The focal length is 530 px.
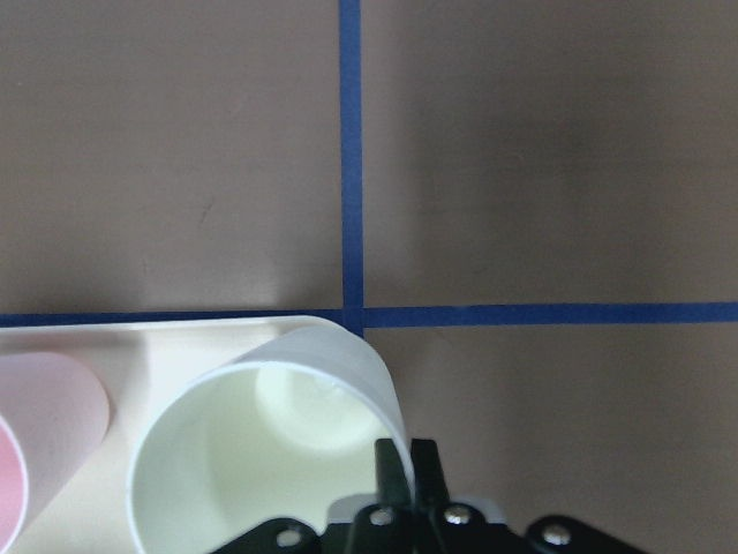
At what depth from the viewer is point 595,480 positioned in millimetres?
270

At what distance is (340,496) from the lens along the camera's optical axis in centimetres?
21.6

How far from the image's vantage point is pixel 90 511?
0.873 feet

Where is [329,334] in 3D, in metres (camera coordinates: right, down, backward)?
(-0.018, 0.023, -0.221)

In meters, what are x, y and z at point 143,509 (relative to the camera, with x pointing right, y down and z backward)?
(-0.065, 0.066, -0.153)

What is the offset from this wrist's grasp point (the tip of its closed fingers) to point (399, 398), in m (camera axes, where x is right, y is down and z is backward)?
(0.001, 0.002, -0.104)

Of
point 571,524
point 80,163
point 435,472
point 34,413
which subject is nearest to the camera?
point 571,524

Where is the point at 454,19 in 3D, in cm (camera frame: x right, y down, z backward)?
(3.9, -12.1, -24.9)

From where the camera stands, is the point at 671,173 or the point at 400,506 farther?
the point at 671,173

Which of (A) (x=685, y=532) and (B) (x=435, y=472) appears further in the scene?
(A) (x=685, y=532)

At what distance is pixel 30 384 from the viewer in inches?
8.14

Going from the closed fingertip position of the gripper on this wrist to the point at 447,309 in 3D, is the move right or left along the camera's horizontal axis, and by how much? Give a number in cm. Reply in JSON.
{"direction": "right", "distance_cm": 2.5}

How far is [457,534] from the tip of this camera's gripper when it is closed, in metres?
0.054

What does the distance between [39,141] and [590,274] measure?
271 mm

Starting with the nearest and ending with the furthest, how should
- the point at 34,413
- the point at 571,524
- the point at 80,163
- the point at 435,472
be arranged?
the point at 571,524 → the point at 435,472 → the point at 34,413 → the point at 80,163

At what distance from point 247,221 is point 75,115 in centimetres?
9.4

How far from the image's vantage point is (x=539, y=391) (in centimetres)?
26.5

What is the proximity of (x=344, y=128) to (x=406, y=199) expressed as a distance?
4.4 centimetres

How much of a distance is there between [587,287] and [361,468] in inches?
5.44

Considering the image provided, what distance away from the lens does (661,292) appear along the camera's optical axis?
0.262 m

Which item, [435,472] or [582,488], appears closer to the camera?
[435,472]

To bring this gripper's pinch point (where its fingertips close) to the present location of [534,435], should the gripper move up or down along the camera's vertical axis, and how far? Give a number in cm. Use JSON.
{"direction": "down", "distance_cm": 2.1}

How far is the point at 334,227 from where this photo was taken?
257mm

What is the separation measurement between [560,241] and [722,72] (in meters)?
0.110

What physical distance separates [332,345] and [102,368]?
13.2 centimetres

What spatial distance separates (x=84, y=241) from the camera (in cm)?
25.6

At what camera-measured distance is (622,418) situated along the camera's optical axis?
267 millimetres
